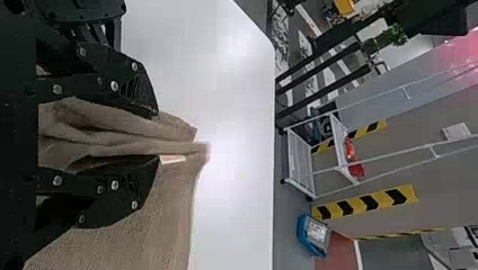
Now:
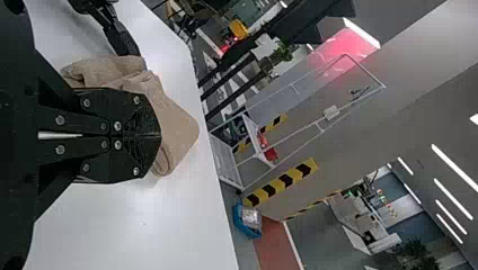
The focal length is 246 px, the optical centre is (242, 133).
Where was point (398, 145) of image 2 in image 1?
out of view
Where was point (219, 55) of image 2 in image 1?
[315, 35]
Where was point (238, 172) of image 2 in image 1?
[312, 179]
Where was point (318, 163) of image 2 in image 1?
[418, 195]
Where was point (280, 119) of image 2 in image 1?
[377, 126]
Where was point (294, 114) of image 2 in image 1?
[398, 123]
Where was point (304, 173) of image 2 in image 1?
[396, 202]
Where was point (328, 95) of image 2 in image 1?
[457, 107]
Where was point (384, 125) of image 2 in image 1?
out of view
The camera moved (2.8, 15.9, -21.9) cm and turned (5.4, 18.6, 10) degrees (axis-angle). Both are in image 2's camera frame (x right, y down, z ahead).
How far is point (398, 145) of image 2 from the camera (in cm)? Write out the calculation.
In image 1: out of view, so can't triangulate
Depth ~ 227.4 cm
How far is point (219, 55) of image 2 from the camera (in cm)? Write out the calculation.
In image 1: (315, 35)
Lens distortion: small
Without the rotation = (315, 35) rotated by (-5.4, -18.6, -10) degrees = (218, 60)
Disparity in y = 60 - 55 = 5 px, too small to triangulate
Depth ~ 565.2 cm
